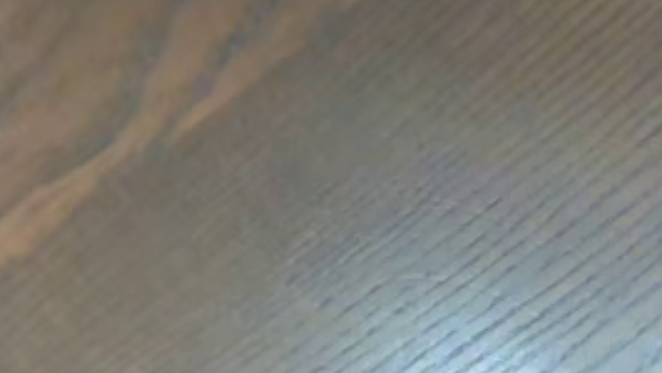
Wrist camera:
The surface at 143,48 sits 27.3 centimeters from the camera.
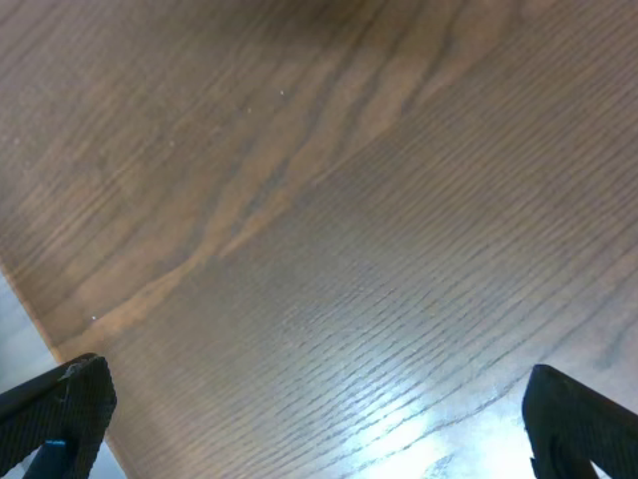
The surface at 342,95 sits 25.0 centimeters from the camera.
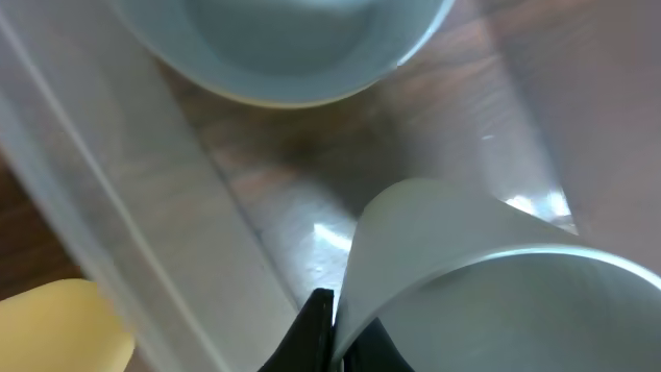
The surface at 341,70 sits 17.1 centimeters from the camera.
